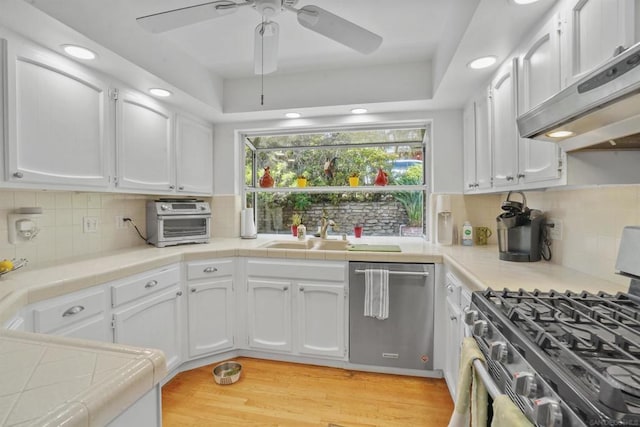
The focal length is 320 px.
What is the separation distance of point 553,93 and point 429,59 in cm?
138

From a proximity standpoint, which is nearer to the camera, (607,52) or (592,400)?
(592,400)

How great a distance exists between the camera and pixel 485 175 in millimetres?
2146

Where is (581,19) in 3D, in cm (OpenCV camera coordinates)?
(98, -73, 119)

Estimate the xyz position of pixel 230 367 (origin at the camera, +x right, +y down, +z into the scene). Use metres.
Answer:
(-0.66, 1.14, 2.35)

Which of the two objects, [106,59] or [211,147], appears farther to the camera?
[211,147]

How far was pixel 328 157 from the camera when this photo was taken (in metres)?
3.23

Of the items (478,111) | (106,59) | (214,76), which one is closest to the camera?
(106,59)

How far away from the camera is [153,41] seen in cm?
208

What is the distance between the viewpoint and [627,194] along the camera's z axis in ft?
4.37

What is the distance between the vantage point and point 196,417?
1.86m

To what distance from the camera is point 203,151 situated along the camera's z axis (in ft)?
9.94

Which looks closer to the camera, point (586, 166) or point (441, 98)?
point (586, 166)

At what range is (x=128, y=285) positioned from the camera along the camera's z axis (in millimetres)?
1823

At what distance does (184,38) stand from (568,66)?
2257 millimetres

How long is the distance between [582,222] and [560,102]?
0.93 metres

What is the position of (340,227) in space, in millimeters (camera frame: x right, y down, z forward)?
(207, 141, 3213)

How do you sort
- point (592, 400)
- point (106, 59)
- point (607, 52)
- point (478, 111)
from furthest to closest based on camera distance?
point (478, 111), point (106, 59), point (607, 52), point (592, 400)

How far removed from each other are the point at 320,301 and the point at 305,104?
1638mm

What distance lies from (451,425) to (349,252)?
4.47 ft

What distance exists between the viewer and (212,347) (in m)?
2.44

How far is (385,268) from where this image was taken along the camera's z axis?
2277 mm

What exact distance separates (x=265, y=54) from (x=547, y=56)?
1402 millimetres
